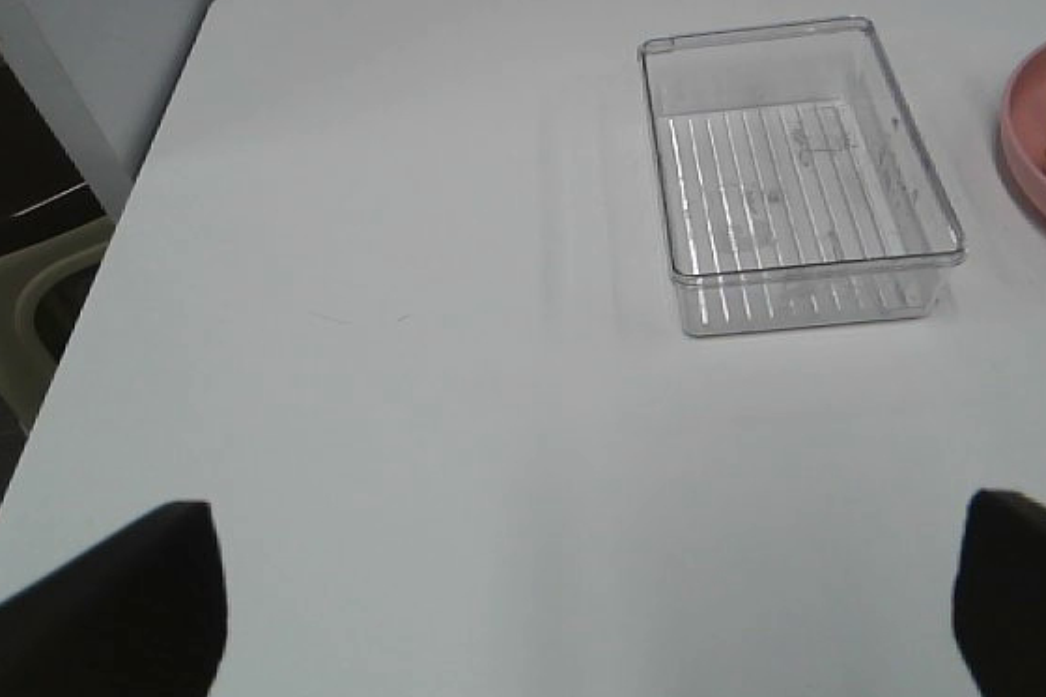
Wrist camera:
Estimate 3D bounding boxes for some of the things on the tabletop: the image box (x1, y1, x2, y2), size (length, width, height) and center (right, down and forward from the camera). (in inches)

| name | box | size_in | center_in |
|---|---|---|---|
| clear plastic basket | [639, 17, 964, 336] | [7.4, 5.2, 1.8] | [5.5, -3.8, 19.0] |

